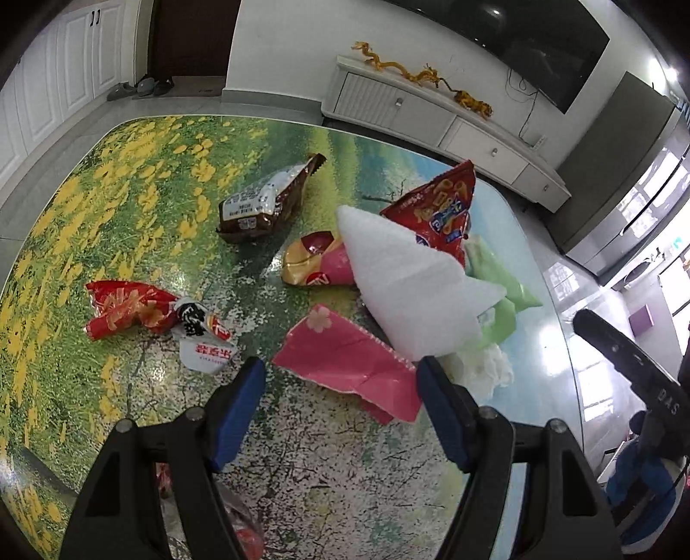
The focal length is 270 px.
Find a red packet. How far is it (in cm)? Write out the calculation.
Location: (327, 350)
Edges: (342, 392), (373, 335)
Span in the image = √((373 - 342)² + (392 - 335)²) = 65 px
Real span ≈ 3.0 cm
Depth = focal length × real span / span in the image = 270 × 3.0 / 65 = 12.5 cm
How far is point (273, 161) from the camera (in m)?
0.222
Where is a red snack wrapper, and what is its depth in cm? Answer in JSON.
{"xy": [118, 302], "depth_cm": 10.5}
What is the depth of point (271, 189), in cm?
15.0
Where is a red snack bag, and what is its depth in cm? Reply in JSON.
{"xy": [434, 210], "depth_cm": 19.3}
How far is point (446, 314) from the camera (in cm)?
12.0
